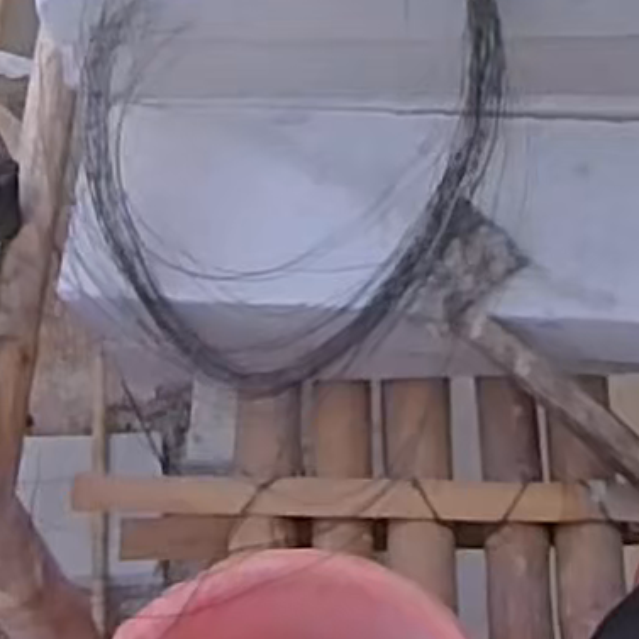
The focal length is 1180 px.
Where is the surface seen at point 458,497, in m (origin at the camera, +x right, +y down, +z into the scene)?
(0.125, 0.160, 1.046)

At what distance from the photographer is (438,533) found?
1.051 m

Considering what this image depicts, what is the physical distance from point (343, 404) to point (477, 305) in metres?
0.205

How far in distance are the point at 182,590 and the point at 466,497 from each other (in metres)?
0.327

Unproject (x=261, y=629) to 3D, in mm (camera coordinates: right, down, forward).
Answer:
(-42, 226, 842)

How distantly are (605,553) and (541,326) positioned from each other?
0.689 feet

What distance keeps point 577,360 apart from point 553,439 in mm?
130

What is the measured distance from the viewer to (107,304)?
3.217 ft

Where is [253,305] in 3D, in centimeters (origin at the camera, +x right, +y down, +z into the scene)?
(-5.4, -1.0, 97.9)

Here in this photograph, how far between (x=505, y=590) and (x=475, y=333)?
235 mm

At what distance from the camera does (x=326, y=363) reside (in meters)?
0.990

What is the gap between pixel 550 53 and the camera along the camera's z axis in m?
1.041

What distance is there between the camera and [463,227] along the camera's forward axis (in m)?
0.958

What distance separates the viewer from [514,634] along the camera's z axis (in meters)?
0.984

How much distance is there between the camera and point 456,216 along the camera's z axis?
95.5 centimetres

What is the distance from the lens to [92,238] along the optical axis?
980 millimetres

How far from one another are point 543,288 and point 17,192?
0.550 m

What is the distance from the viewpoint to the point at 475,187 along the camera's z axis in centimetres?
95.3
